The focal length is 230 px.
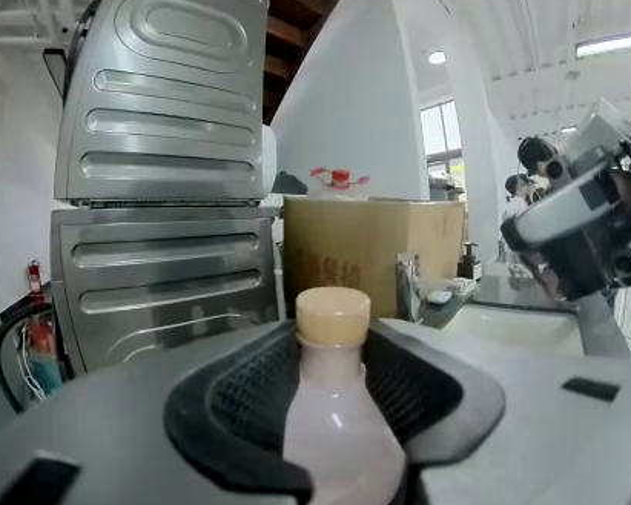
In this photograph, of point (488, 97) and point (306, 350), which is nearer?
point (306, 350)

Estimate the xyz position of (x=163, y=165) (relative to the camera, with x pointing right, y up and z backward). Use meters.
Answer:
(-0.333, 0.177, -0.432)

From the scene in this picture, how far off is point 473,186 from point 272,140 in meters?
1.63

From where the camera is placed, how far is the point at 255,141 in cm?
55.7

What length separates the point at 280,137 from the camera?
6.380 feet

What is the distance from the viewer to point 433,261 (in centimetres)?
67.8

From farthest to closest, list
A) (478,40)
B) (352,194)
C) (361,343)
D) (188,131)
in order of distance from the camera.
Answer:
(478,40)
(352,194)
(188,131)
(361,343)

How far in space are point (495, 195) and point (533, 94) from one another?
10.308ft

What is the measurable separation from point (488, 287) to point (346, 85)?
1.43 m

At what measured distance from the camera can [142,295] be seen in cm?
44.0

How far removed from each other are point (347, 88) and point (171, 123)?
1.27 m

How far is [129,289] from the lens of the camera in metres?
0.42

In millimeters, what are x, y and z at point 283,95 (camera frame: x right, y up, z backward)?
(-286, 1278, -1635)

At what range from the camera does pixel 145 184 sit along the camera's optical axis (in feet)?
1.36

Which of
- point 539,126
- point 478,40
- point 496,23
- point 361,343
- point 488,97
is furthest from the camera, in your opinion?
point 539,126

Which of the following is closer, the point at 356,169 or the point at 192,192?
the point at 192,192

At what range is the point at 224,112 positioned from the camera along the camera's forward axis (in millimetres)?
494

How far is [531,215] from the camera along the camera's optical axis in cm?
11.2

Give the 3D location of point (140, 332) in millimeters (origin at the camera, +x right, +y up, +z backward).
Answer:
(-376, -184, -441)

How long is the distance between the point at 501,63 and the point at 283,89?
9.168 feet

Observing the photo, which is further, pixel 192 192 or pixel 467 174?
pixel 467 174

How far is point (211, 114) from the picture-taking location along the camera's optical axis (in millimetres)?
475

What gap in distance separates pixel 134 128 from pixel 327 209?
0.57m
